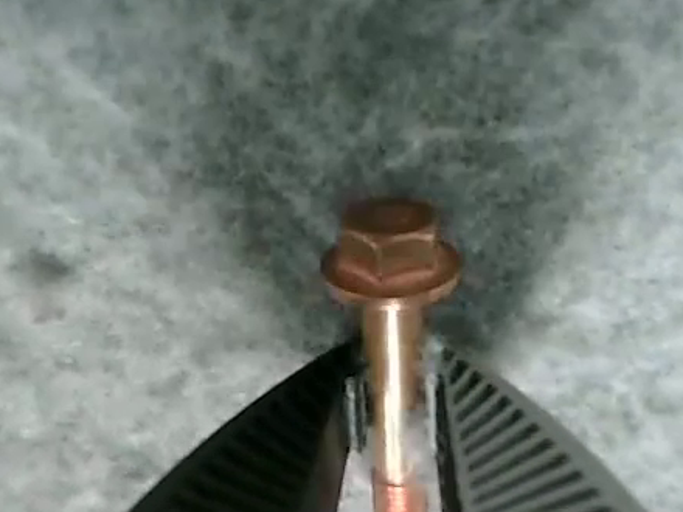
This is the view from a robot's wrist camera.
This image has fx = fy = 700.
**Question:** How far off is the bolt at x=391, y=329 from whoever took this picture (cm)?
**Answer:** Depth: 10.8 cm.

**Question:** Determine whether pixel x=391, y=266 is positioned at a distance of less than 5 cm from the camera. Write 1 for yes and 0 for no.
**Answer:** 0

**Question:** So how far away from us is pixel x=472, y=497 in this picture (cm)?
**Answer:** Approximately 8.9 cm.

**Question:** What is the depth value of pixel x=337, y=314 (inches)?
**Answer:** That's 4.6 in.

